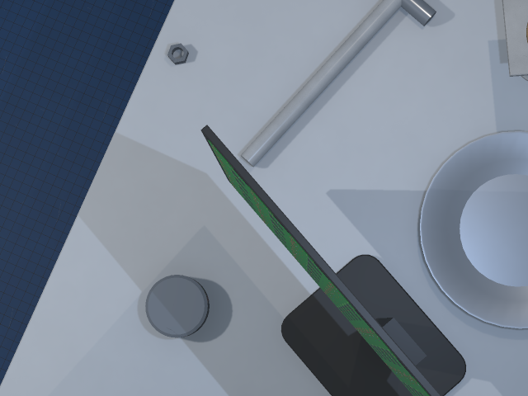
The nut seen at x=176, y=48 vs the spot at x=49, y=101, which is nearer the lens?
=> The nearer one is the nut seen at x=176, y=48.
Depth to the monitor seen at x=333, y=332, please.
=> It's roughly 4.6 ft from the lens.
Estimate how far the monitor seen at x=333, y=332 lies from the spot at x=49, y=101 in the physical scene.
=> That's roughly 3.3 ft.
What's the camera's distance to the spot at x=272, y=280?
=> I'd say 4.7 ft.
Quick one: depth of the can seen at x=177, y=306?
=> Around 4.6 ft.
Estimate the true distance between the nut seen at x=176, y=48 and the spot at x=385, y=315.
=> Estimated: 1.6 ft.
